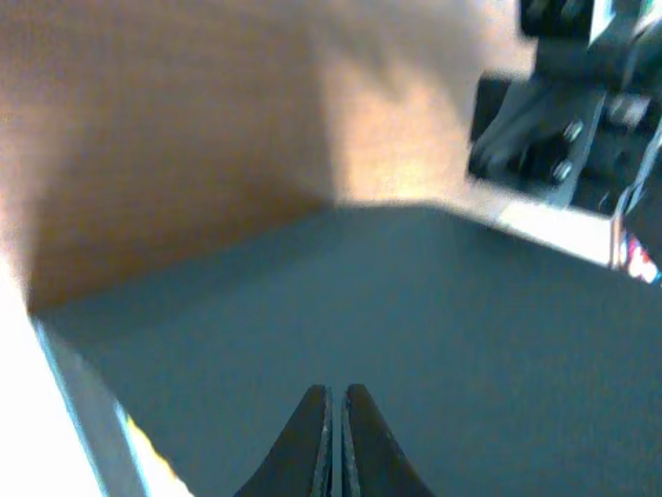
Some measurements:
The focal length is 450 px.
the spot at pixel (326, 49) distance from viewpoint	31 cm
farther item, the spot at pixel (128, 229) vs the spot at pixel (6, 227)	the spot at pixel (128, 229)
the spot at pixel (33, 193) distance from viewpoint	20 cm
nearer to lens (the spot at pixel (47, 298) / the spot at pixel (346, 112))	the spot at pixel (47, 298)
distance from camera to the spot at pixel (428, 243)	22 cm
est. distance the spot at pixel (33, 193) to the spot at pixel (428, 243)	18 cm
